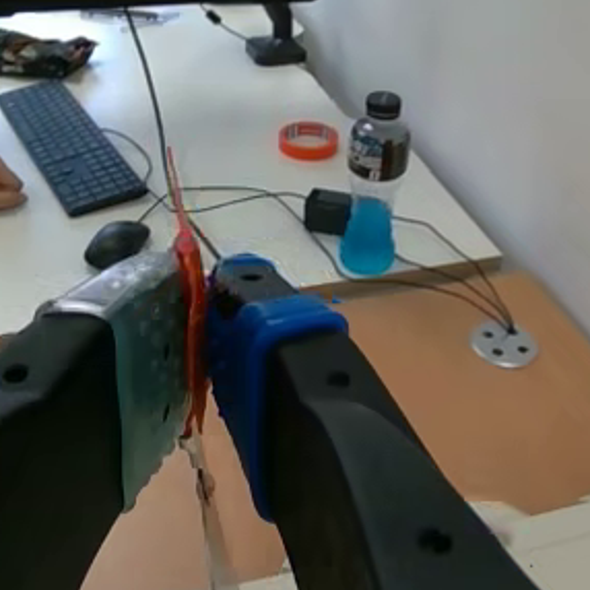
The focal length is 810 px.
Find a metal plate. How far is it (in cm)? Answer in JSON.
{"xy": [498, 347], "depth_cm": 89.8}
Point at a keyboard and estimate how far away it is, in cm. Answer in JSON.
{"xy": [71, 151], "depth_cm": 117.2}
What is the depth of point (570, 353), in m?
0.892
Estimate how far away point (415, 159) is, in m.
1.222
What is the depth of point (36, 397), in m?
0.085
